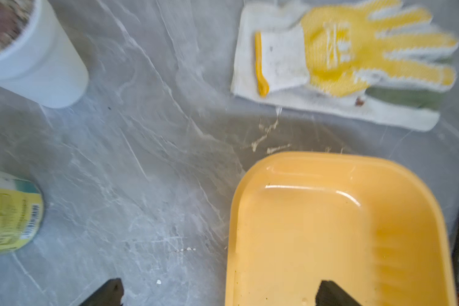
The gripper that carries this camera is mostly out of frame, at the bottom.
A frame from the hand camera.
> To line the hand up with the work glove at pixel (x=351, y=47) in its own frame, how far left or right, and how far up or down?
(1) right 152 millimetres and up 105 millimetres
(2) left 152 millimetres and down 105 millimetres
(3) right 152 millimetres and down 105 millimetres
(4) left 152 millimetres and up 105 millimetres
(1)
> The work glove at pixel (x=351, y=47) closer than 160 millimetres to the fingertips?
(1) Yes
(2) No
(2)
